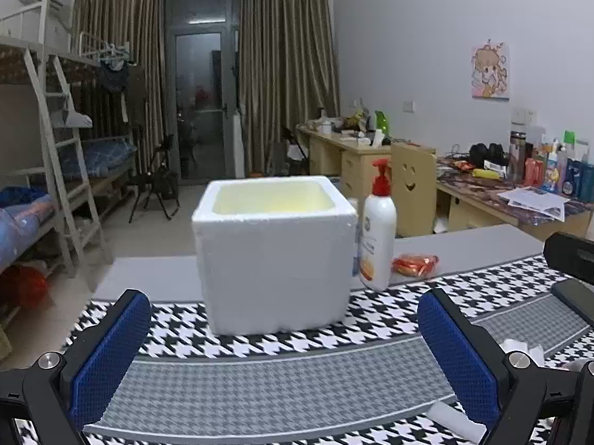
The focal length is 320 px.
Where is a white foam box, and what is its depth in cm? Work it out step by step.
Position in the image: (273, 240)
Edge pixels: (197, 260), (354, 248)
Span in the image = sqrt((354 - 197)^2 + (260 - 248)^2) = 157 px
Physical span ≈ 17.3 cm
Depth = focal length * physical span / span in the image = 320 * 17.3 / 157 = 35.3 cm
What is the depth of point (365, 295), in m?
0.461
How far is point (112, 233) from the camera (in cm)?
252.8
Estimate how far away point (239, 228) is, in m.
0.334
